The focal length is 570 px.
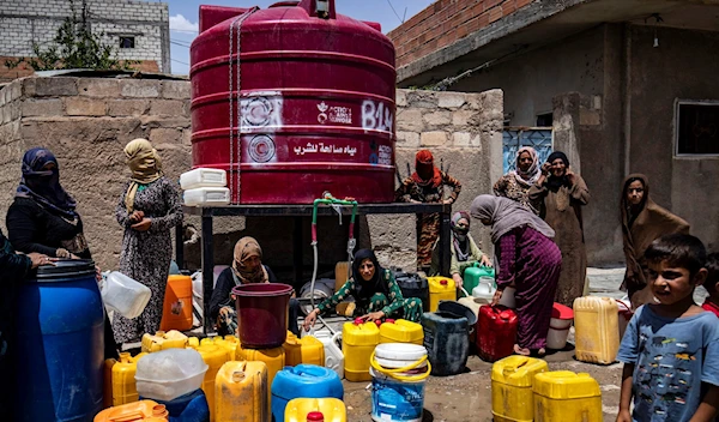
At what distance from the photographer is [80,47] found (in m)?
14.7

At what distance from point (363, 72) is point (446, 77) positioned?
21.7 ft

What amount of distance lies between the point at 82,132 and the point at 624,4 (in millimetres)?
6485

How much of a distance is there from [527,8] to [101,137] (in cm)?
570

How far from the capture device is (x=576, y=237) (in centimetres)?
528

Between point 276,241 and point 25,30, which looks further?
point 25,30

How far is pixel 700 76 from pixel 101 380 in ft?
28.9

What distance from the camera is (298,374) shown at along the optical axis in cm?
302

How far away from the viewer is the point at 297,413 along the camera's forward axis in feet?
8.68

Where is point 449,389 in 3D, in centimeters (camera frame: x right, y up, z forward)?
(61, -120, 384)

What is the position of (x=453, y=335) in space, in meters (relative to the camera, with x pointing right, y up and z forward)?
(0.67, -0.88, 4.04)

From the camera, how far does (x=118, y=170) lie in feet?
19.6

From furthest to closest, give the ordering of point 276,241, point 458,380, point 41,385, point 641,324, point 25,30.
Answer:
point 25,30
point 276,241
point 458,380
point 41,385
point 641,324

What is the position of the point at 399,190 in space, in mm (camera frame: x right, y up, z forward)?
(428, 223, 6062)

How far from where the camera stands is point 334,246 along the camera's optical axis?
6.93 metres

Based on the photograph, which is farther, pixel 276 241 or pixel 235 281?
pixel 276 241

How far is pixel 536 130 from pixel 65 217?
19.9 feet

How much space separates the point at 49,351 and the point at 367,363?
6.52 feet

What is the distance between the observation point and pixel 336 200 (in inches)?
184

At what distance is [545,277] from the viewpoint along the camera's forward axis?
14.2ft

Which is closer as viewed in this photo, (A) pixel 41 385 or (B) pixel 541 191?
(A) pixel 41 385

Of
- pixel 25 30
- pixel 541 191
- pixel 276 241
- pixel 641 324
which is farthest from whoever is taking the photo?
pixel 25 30

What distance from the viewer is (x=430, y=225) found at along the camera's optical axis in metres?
6.10
